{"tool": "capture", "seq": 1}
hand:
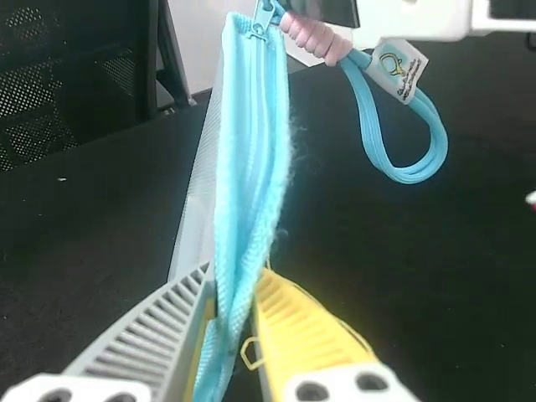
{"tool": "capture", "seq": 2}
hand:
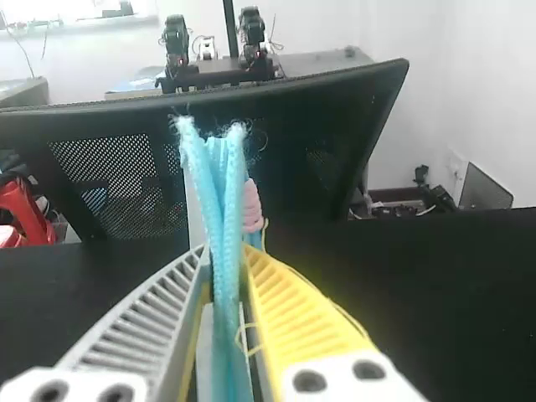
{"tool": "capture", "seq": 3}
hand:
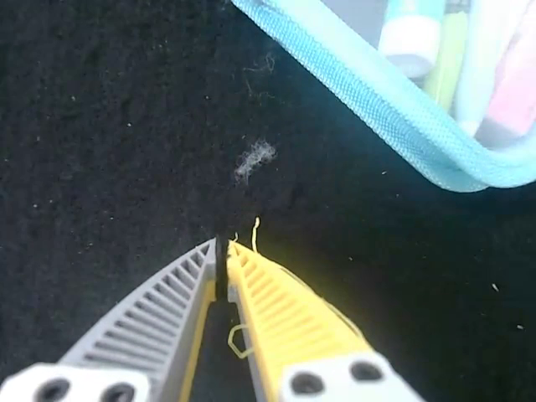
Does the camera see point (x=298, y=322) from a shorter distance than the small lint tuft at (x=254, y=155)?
Yes
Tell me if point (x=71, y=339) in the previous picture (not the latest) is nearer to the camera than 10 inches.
No
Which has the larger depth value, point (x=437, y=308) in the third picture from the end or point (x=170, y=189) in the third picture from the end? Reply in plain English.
Looks like point (x=170, y=189) in the third picture from the end.
